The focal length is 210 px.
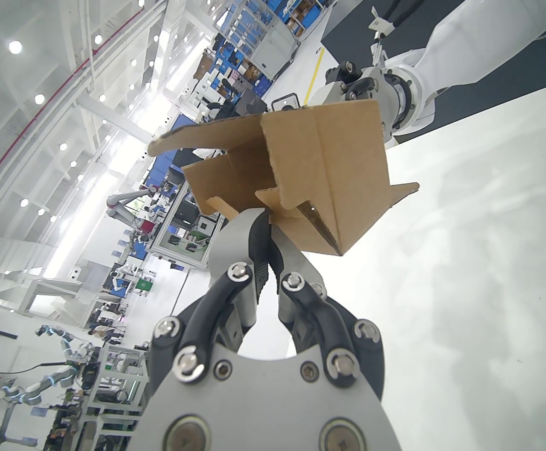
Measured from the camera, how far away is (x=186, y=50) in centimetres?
730.1

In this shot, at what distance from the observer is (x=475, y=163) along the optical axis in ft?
1.294

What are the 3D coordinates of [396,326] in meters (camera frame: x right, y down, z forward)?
(0.260, 0.198, 0.396)

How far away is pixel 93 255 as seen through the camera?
23.322 ft

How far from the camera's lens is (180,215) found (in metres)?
3.524

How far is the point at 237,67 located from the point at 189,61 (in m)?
2.281

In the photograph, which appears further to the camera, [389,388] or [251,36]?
[251,36]

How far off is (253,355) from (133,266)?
7135 millimetres

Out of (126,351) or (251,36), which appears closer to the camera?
(126,351)

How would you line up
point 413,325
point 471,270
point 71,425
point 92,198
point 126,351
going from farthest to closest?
point 92,198 → point 126,351 → point 71,425 → point 413,325 → point 471,270

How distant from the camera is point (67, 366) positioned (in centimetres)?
262.1

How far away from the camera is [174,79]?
24.586 feet

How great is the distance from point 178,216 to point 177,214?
38 mm

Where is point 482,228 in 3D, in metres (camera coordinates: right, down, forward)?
(0.394, 0.000, 0.346)

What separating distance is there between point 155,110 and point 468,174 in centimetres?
976.2

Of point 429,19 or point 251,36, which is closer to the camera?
point 429,19

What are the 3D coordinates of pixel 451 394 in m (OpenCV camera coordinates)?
(0.291, 0.262, 0.285)

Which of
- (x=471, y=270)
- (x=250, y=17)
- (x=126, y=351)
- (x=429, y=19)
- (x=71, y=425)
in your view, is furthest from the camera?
(x=250, y=17)

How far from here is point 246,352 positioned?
173.6 cm

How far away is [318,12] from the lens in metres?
4.874

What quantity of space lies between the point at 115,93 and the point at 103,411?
9.357m

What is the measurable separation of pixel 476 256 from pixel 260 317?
168.4cm

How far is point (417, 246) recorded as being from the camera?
0.428m
